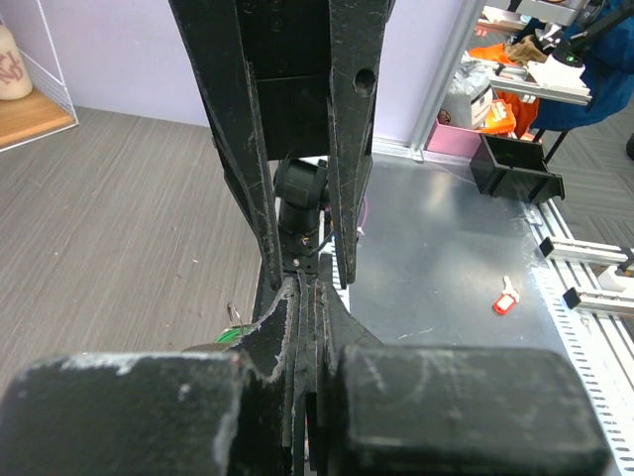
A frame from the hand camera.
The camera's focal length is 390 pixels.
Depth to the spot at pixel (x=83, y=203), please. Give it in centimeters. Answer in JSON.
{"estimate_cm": 61.3}
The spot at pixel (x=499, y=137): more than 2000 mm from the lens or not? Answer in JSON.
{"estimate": false}
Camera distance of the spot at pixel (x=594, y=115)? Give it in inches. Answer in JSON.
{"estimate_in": 54.3}
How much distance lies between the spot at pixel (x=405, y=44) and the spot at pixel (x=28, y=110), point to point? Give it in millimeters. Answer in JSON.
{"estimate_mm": 722}
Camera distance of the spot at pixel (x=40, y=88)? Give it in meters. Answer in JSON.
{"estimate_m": 0.764}
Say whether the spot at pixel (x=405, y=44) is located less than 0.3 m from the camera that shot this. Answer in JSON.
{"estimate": false}
